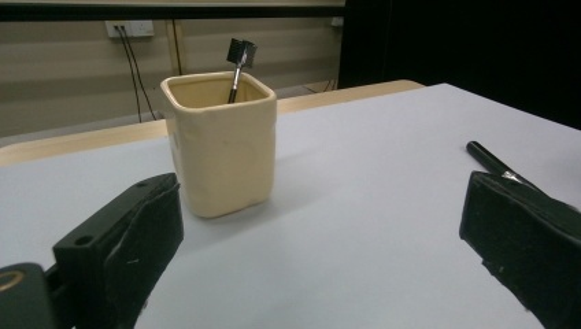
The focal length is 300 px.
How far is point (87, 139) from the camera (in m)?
0.41
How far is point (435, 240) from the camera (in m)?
0.27
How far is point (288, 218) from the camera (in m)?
0.28
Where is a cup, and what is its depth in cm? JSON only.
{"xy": [221, 144], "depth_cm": 22.8}
